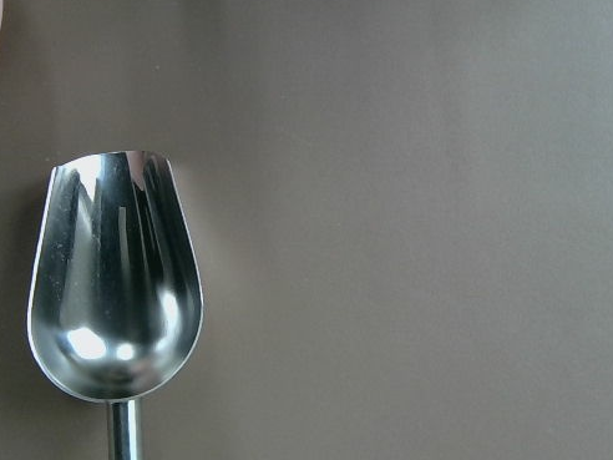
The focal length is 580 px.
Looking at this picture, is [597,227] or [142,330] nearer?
[142,330]

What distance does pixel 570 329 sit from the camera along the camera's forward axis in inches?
13.83

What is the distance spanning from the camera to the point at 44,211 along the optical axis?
1.057 ft

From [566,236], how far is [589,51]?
0.366 feet

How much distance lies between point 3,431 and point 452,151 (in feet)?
1.058

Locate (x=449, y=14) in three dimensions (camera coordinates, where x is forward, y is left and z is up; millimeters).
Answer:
(357, -86, 130)

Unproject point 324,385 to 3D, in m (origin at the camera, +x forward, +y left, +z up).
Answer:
(0.346, -0.011, -0.094)

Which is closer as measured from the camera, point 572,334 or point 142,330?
point 142,330

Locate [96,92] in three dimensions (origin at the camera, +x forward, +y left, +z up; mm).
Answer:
(349, 129, 84)

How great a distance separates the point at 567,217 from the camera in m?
0.354

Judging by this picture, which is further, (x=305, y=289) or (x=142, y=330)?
(x=305, y=289)

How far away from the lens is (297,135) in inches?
13.83

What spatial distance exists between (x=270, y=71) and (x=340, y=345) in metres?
0.171

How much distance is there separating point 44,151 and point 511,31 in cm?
29.2

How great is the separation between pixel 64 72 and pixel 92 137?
44mm

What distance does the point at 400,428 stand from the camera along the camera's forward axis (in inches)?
13.61

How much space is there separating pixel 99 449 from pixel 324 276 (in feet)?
0.568

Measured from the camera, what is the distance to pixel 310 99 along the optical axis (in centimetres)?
35.3

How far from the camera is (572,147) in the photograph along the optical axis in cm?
35.6

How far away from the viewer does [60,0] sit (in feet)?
1.150

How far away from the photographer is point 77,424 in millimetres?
340
